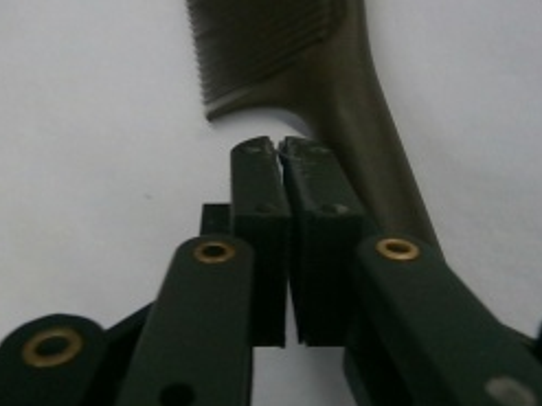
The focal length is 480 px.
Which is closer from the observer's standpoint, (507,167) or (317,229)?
(317,229)

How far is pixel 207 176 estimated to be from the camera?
0.127 meters

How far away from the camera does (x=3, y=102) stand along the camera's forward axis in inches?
5.81

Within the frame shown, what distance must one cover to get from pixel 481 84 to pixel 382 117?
0.028 m

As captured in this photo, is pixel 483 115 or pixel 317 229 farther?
pixel 483 115

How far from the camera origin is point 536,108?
0.364ft

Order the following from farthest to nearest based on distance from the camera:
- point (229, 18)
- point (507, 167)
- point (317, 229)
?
point (229, 18), point (507, 167), point (317, 229)

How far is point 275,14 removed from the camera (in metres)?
0.125

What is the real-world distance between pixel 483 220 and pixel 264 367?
60 millimetres

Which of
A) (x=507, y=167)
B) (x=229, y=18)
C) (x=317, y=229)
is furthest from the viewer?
(x=229, y=18)

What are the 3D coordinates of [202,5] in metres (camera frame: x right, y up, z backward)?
(-0.020, 0.057, -0.135)

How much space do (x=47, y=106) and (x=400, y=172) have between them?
10.9 cm

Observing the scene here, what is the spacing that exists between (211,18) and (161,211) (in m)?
0.057

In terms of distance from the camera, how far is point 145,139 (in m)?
0.133

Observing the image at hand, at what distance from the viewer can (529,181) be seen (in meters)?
0.109

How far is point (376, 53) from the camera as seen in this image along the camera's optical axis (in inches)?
4.82

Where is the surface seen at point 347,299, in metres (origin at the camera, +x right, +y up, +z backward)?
(0.012, -0.016, -0.079)

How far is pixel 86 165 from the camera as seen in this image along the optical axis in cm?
13.6

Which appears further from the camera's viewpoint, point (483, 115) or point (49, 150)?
point (49, 150)

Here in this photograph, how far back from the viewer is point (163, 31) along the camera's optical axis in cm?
13.9

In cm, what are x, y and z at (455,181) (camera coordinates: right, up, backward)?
(4.2, 0.5, -11.2)

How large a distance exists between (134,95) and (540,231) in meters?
0.109

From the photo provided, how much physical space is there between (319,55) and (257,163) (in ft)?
0.129
